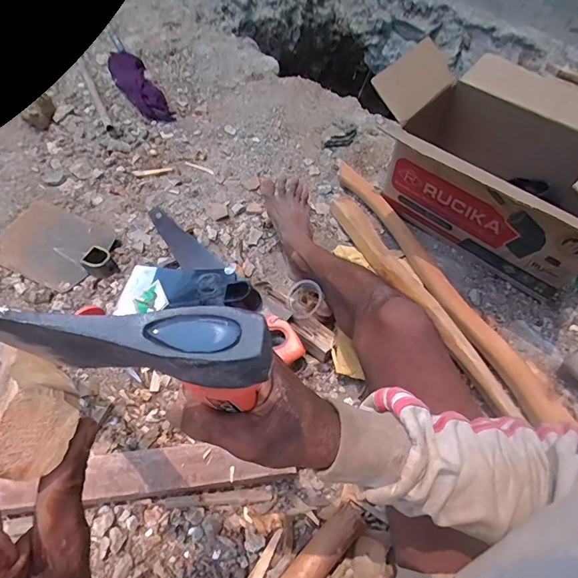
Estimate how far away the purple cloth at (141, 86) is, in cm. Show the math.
Opposite edges: (115, 52), (160, 121)
Physical size ≈ 23.3 cm
Size in pixels = √((160 − 115)² + (121 − 52)²) = 82 px
Focal length ≈ 400 px
Distance = focal length × physical size / size in pixels = 400 × 23.3 / 82 = 113.7 cm
